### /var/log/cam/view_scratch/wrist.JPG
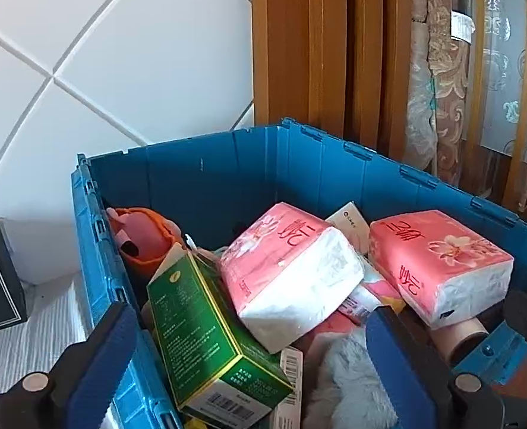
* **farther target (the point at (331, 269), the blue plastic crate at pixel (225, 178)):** the blue plastic crate at pixel (225, 178)
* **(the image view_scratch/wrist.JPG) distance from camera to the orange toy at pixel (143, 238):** 46.5 cm
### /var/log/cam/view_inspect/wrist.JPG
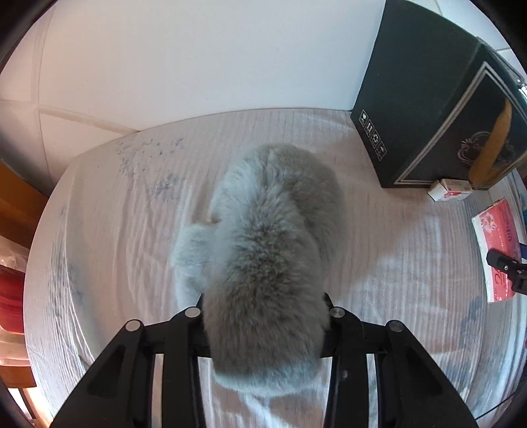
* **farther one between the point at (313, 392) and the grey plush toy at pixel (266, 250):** the point at (313, 392)
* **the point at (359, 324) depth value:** 7.0 cm
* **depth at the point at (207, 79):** 19.7 cm
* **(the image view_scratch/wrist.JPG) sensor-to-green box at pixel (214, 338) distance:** 20.7 cm
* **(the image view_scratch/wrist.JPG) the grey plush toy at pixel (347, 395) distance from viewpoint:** 19.2 cm
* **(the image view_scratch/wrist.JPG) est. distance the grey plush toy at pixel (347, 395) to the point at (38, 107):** 67.4 cm
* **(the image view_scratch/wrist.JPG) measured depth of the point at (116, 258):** 28.5 cm
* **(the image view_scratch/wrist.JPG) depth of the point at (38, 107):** 57.2 cm
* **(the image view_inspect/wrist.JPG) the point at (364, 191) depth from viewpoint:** 18.3 cm
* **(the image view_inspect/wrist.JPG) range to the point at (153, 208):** 18.5 cm
